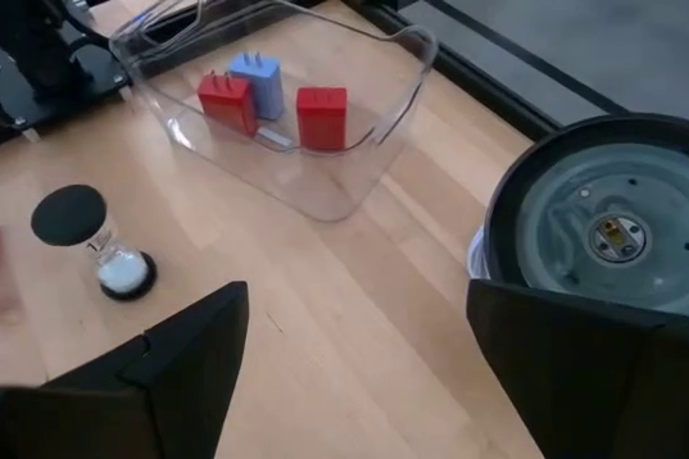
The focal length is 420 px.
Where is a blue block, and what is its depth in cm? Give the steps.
Position in the image: (255, 68)
Edges: (252, 54), (259, 116)
Size in the image = √((259 − 252)² + (116 − 54)²) = 62 px
Actual size ≈ 6.1 cm
Depth = focal length × actual size / size in the image = 420 × 6.1 / 62 = 41.3 cm
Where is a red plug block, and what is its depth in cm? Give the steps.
Position in the image: (321, 101)
Edges: (322, 87), (322, 149)
Size in the image = 149 − 87 = 62 px
Actual size ≈ 6.0 cm
Depth = focal length × actual size / size in the image = 420 × 6.0 / 62 = 40.6 cm
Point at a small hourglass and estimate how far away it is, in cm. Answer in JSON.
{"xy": [71, 218], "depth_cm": 26.8}
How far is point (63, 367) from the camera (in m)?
0.317
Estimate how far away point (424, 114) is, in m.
0.447
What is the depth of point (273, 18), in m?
0.541
